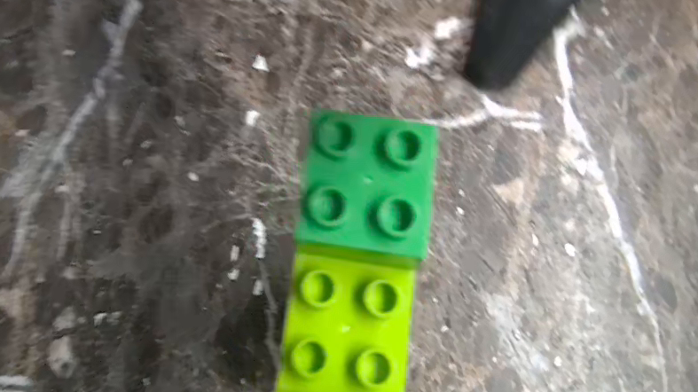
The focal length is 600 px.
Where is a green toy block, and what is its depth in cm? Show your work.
Location: (371, 159)
Edges: (360, 249), (379, 117)
Apparent span = √((379 - 360)² + (249 - 117)²) = 133 px
Actual span ≈ 3.0 cm
Depth = focal length · actual span / apparent span = 600 · 3.0 / 133 = 13.5 cm
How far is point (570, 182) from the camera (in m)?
0.29
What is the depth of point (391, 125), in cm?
14.6
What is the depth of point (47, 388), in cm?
26.9
